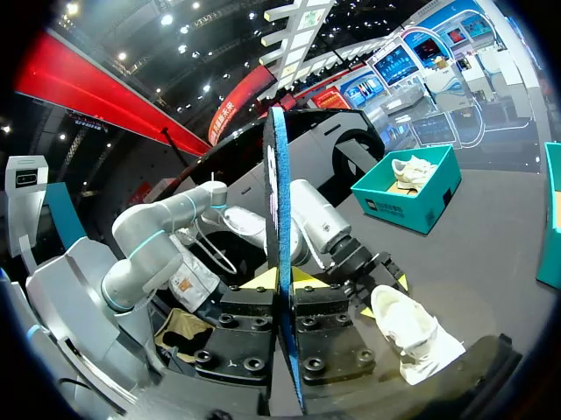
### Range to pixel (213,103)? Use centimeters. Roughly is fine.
approximately 551 centimeters

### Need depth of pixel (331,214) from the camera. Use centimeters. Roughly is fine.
approximately 41 centimeters

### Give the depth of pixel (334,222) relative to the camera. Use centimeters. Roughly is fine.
approximately 39 centimeters

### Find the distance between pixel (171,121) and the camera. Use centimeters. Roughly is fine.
approximately 518 centimeters

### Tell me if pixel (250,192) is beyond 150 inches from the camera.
no

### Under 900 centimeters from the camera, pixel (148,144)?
yes

